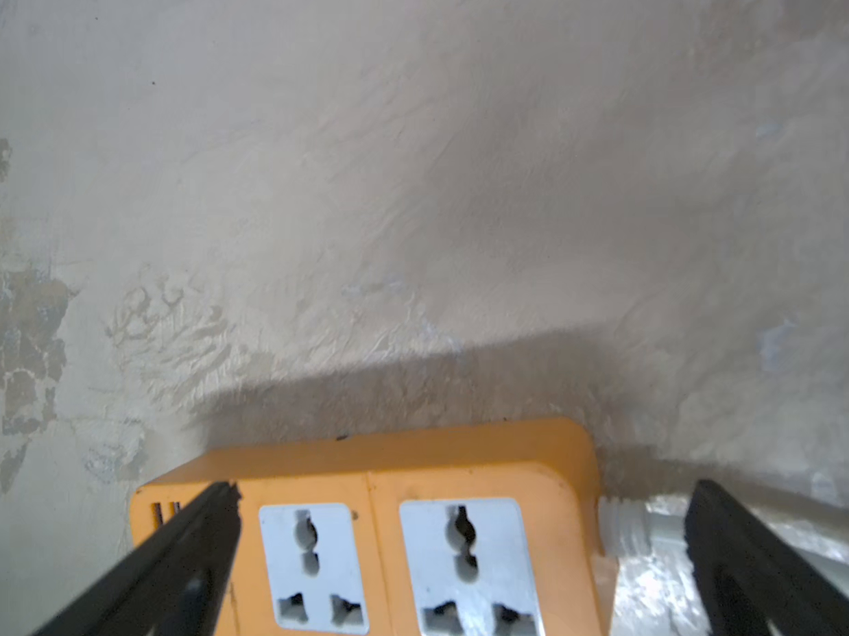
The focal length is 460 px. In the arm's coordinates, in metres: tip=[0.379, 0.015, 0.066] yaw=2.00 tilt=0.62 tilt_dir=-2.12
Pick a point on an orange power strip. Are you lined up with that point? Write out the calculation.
Orange power strip: at (417, 463)
Spot straight below the gripper: (496, 476)
Offset right in the picture ≈ -0.023 m
Offset up in the picture ≈ -0.002 m
Picture right, in the arm's axes = (cos(yaw), sin(yaw)) = (cos(2.00), sin(2.00)) = (-0.416, 0.909)
Picture up, in the arm's axes = (-sin(yaw), cos(yaw)) = (-0.909, -0.416)
Move = offset right × picture right + offset up × picture up = -0.023 × (-0.416, 0.909) + (-0.002) × (-0.909, -0.416) = (0.011, -0.020) m
Goal = tip + move = (0.379, 0.015) + (0.011, -0.020) = (0.390, -0.005) m
Length of the move = √(0.011² + (-0.020)²) = 0.023 m
Lined up (within 0.02 m)? 0.023 ≥ 0.02, so no
